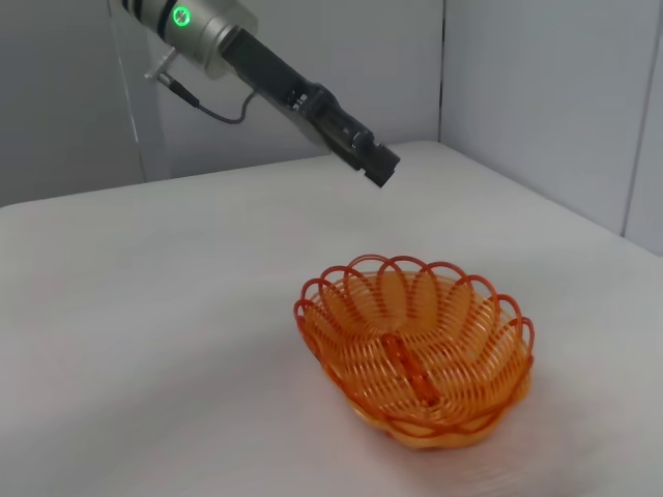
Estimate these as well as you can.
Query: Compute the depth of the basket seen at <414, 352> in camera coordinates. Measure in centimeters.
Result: Around 42.6 cm.
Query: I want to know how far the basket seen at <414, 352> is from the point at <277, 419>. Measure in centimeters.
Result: Around 10.3 cm.
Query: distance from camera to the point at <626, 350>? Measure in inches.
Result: Around 17.2 in.
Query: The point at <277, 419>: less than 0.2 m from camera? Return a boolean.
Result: False
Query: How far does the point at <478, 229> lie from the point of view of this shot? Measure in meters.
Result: Around 0.634 m.
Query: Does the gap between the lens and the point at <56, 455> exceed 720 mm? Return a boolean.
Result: False
